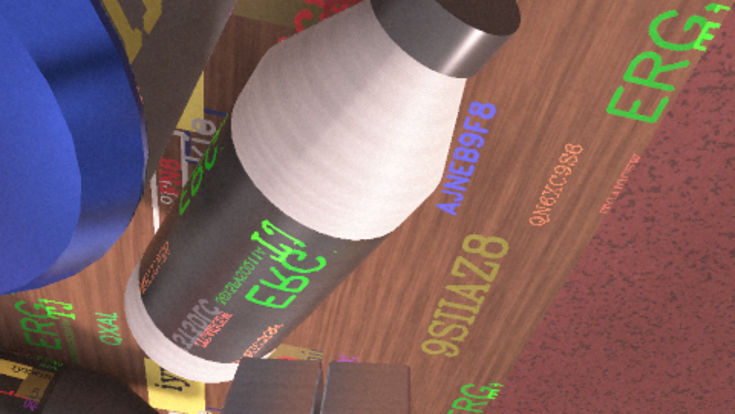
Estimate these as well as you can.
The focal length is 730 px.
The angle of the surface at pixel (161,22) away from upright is 0 deg.
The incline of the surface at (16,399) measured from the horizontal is 88 deg.
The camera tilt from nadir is 47 deg.
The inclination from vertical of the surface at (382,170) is 62 deg.
